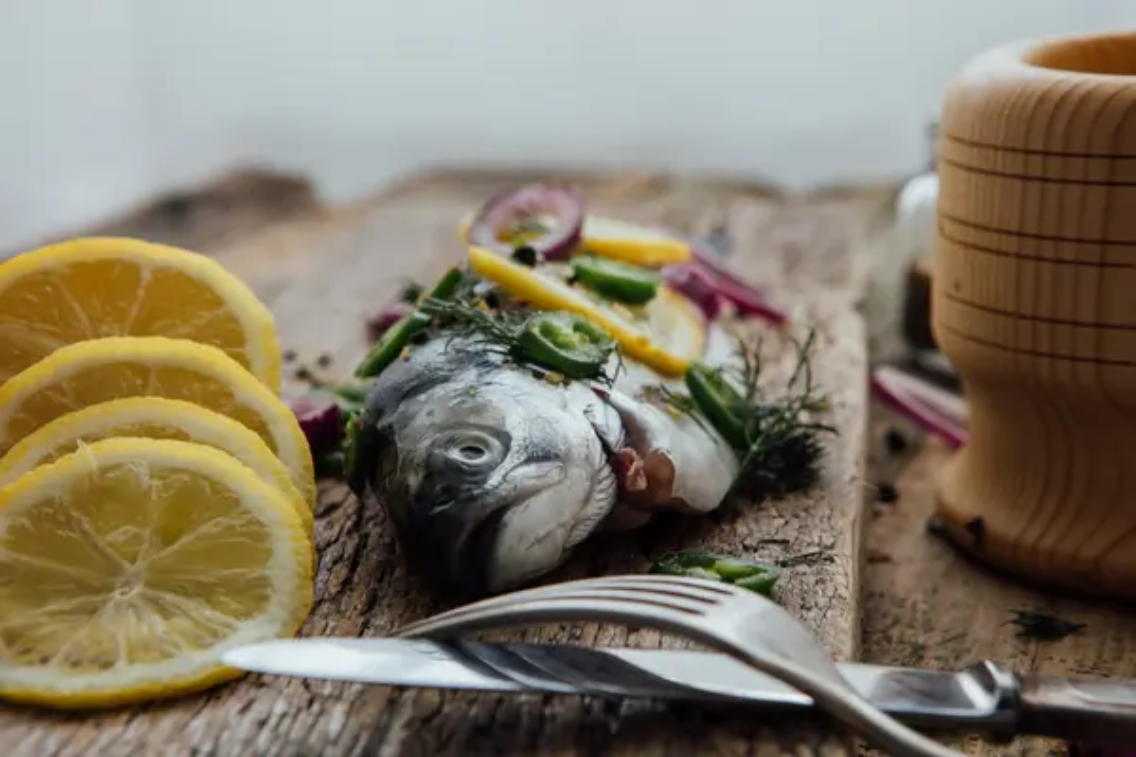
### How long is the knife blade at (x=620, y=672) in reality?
About 13.5 cm.

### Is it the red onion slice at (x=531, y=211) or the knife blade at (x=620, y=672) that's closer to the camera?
The knife blade is closest.

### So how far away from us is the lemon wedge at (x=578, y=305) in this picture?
About 51.1 cm from the camera.

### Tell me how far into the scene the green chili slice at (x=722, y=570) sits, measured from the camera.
That's 46.5 cm.

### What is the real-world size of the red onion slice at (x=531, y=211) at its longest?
2.7 cm or so.

